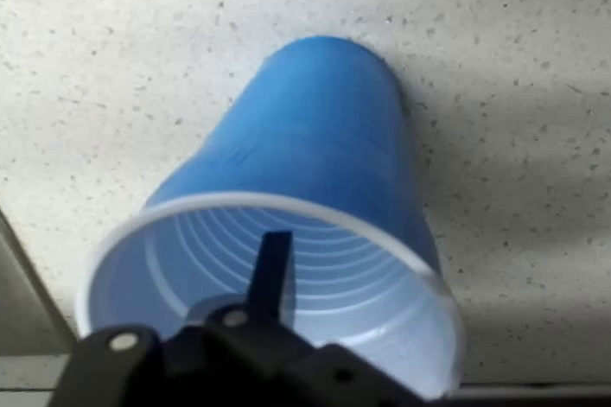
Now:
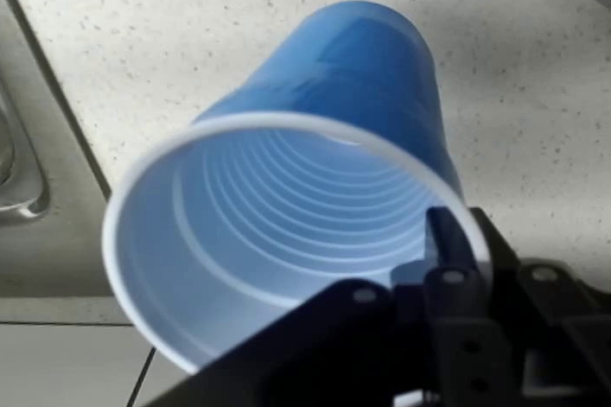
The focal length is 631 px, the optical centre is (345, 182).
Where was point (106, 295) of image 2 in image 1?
[22, 354]
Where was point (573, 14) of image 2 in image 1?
out of view
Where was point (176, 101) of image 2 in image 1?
[72, 99]
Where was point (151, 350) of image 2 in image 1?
out of view
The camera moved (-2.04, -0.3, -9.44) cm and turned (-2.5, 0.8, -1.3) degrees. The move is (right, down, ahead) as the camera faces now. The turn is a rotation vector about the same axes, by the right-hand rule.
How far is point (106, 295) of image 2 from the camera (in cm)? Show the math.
Match in image 1: (22, 354)
Lens distortion: small
Without the rotation = (22, 354) rotated by (2.5, -0.8, 1.3) degrees = (11, 318)
Shift in x = 11 - 106 = -95 px
Pixels from centre = 11 - 345 = -334 px
Depth = (focal length · move right - pixels from centre · move ahead) / shift = (631 · (-2.04) - (-334) · (-9.44)) / (-95) = (-1287.24 - 3152.96) / (-95) = -4440.2 / (-95) = 46.7 cm
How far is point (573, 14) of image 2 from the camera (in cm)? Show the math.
Match in image 1: out of view, so can't triangulate
Estimated depth ≈ 29.0 cm
